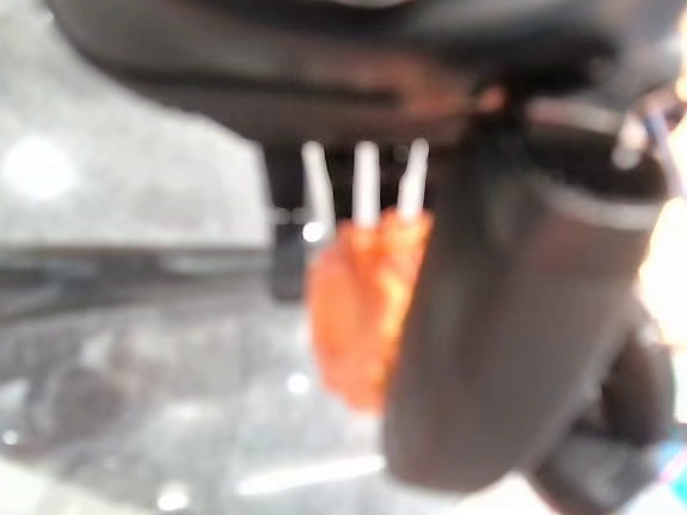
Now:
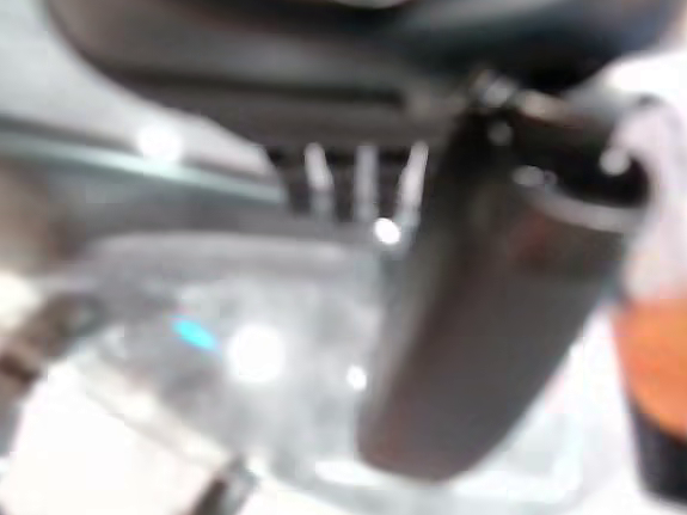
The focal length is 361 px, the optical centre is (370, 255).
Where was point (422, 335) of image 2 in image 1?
on the gripper
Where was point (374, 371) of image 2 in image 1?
moved
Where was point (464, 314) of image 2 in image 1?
on the gripper
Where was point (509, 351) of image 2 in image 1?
on the gripper
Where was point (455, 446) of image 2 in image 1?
on the gripper
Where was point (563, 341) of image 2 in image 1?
on the gripper
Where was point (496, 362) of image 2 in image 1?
on the gripper
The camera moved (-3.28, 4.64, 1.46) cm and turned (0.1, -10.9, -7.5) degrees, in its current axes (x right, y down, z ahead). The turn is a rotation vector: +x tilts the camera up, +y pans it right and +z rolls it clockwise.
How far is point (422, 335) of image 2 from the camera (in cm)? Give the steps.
Match in image 1: it moves with the camera, so can't triangulate
Estimated depth ≈ 6.7 cm
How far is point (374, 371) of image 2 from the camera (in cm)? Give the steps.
Match in image 1: it moved, so can't triangulate
Estimated depth ≈ 8.3 cm
